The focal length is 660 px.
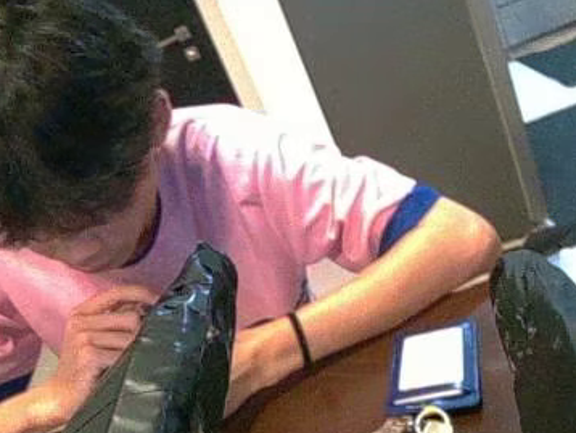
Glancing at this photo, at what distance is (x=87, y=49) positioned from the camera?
425mm

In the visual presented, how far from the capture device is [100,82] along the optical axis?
0.428 metres

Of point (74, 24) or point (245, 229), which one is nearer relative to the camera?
point (74, 24)

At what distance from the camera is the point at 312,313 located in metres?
0.537

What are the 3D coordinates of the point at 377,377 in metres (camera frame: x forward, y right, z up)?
(0.502, 0.067, -0.123)

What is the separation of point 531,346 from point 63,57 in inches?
15.34

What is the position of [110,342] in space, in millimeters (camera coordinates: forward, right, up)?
(567, -154, -108)

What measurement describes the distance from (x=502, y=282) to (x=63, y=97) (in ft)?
1.216

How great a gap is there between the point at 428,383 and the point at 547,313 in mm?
387

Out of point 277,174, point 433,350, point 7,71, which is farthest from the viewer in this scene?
point 277,174

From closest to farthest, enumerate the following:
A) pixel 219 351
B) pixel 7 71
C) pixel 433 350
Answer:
pixel 219 351
pixel 7 71
pixel 433 350

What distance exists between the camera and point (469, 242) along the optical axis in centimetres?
55.8

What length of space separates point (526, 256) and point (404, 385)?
0.385 meters

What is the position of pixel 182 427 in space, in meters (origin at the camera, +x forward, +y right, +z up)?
(0.072, -0.012, -0.023)

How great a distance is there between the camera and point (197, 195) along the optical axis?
626mm

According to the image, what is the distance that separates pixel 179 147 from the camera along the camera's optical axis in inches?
24.59

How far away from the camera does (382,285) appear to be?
0.544 metres

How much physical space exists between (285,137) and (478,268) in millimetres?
213

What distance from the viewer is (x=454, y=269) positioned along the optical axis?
554mm

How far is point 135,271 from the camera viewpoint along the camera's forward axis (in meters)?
0.623

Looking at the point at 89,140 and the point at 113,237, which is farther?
the point at 113,237

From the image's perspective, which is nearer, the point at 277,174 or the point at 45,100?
the point at 45,100

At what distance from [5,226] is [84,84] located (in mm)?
110
